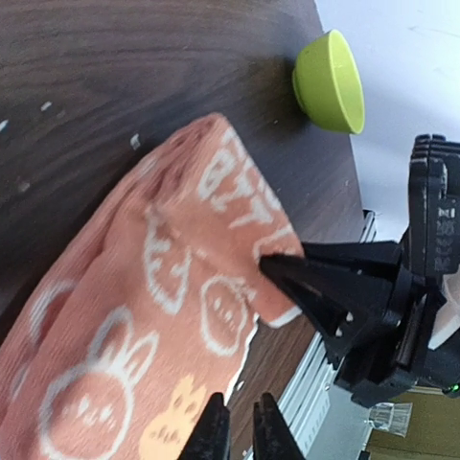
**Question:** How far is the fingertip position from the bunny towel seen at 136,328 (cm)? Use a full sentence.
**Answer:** The bunny towel seen at 136,328 is located 5.8cm from the end effector's fingertips.

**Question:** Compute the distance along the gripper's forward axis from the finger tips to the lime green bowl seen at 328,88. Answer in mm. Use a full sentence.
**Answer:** The gripper's remaining advance to be level with the lime green bowl seen at 328,88 is 226mm.

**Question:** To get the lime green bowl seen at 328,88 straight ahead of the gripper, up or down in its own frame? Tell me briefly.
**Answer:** Move the gripper up.

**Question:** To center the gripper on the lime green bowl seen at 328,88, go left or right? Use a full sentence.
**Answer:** Aligning the TCP with the lime green bowl seen at 328,88 requires a shift to the right.

